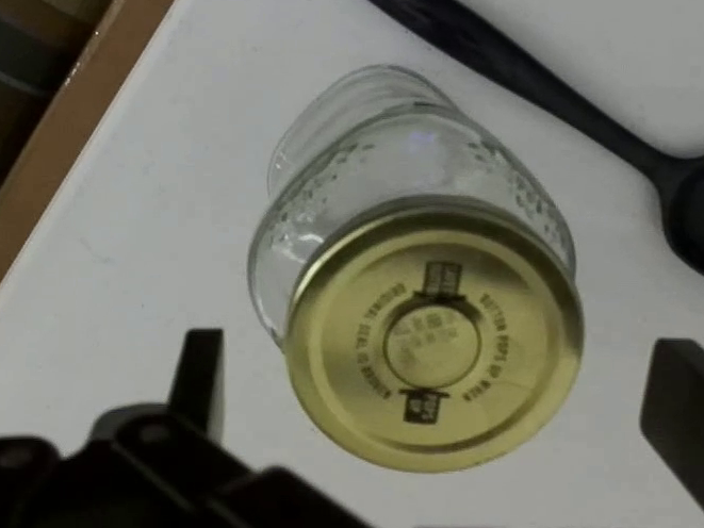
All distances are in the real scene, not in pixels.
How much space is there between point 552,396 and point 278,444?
233 mm

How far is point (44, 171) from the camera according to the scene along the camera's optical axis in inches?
14.25

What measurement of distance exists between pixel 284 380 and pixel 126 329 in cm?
7.9

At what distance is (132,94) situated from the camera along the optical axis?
326 millimetres

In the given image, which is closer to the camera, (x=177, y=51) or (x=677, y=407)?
(x=677, y=407)

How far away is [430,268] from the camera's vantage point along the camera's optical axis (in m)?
0.165

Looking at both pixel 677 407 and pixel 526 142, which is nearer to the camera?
pixel 677 407

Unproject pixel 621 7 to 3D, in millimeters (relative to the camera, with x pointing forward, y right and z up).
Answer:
(320, 106, 102)

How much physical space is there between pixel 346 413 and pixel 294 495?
0.083 metres

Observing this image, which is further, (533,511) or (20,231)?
(533,511)

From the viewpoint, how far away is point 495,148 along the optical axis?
19.8 centimetres

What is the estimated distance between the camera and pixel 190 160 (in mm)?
335

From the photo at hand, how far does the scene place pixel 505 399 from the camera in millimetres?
173

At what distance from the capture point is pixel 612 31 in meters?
0.322

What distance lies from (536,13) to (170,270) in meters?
0.190

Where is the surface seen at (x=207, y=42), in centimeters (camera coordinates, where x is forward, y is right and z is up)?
(31.9, -6.0, 9.1)

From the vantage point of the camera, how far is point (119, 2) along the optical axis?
1.142ft

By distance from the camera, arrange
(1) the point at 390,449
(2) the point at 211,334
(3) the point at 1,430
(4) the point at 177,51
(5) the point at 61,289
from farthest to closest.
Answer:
(3) the point at 1,430 > (5) the point at 61,289 > (4) the point at 177,51 > (1) the point at 390,449 > (2) the point at 211,334

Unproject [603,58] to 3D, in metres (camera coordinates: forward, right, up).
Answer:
(0.325, 0.101, 0.083)

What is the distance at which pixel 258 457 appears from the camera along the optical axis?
1.263 feet

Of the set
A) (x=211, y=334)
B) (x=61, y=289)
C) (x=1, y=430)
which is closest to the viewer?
(x=211, y=334)

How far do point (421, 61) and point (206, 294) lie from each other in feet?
0.458

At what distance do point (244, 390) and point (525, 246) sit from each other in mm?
236
